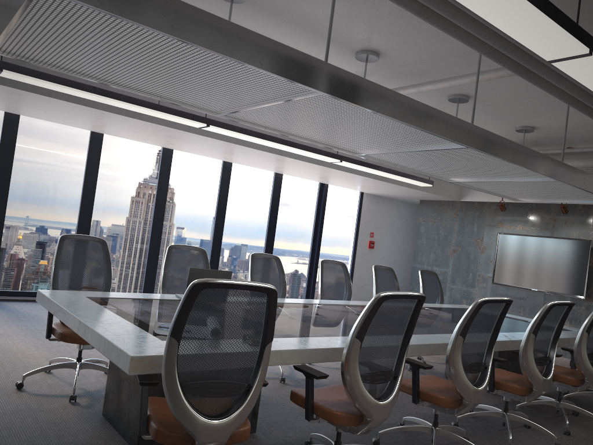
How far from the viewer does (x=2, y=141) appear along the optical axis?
700 centimetres

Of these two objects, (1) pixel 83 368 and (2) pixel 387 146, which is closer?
(1) pixel 83 368

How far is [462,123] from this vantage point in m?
4.13

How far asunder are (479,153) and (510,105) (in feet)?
7.68

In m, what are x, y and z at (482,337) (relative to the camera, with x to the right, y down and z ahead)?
(1.28, 0.80, 3.55)

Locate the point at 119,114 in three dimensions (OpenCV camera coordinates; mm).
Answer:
(-2085, -1269, 6033)

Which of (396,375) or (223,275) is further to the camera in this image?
(223,275)

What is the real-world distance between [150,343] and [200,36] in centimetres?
160

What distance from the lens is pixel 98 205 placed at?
786 centimetres

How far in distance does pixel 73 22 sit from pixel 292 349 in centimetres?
208

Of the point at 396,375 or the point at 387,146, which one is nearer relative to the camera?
the point at 396,375

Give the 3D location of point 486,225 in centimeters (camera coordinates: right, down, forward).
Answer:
(363, 5, 979)

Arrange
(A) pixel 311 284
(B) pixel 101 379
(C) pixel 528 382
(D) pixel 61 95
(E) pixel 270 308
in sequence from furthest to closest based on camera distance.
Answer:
(A) pixel 311 284 → (D) pixel 61 95 → (B) pixel 101 379 → (C) pixel 528 382 → (E) pixel 270 308

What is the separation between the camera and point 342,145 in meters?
4.93

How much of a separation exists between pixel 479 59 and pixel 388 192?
248 inches

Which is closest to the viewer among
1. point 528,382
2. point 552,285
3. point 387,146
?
point 528,382

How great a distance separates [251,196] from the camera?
9552 mm

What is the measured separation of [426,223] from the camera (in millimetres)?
10890

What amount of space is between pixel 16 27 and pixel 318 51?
3239 millimetres

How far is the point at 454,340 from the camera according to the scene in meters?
3.31

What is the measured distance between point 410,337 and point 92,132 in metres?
6.37

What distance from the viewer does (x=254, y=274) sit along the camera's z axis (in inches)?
210

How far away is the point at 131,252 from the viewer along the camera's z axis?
323 inches
